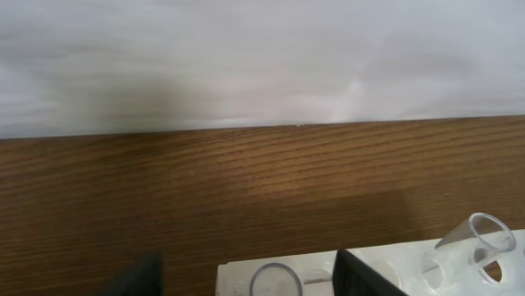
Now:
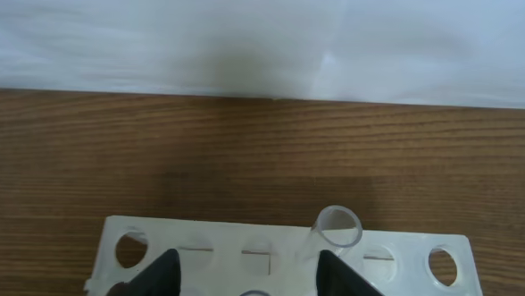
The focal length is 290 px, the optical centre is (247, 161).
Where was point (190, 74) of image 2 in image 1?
[219, 107]
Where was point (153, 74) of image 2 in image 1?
[180, 110]
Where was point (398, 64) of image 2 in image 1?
[412, 85]
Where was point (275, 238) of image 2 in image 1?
[394, 258]
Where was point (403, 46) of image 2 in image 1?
[420, 69]
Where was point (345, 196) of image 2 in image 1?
[386, 210]
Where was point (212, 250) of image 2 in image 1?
hidden
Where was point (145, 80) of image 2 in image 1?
[170, 116]
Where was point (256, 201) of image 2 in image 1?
[307, 227]
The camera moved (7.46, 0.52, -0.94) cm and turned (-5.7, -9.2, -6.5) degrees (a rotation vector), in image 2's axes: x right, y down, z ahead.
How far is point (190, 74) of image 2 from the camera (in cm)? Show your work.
Match in image 1: (219, 107)
Lens distortion: small
With the camera's turn undone = (219, 107) rotated by (5.7, 9.2, 6.5) degrees = (274, 76)
Shift in x = 274 - 190 = 84 px
Pixels from centre = 274 - 247 = 27 px
Depth = (focal length · move right - pixels from centre · move ahead) / shift = (290 · 7.46 - 27 · (-0.94)) / 84 = (2163.4 - (-25.38)) / 84 = 2188.78 / 84 = 26.1 cm
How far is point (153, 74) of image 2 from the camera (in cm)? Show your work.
Match in image 1: (180, 110)
Lens distortion: small
With the camera's turn undone = (180, 110) rotated by (5.7, 9.2, 6.5) degrees = (234, 76)
Shift in x = 234 - 153 = 81 px
Pixels from centre = 234 - 247 = -13 px
Depth = (focal length · move right - pixels from centre · move ahead) / shift = (290 · 7.46 - (-13) · (-0.94)) / 81 = (2163.4 - 12.22) / 81 = 2151.18 / 81 = 26.6 cm
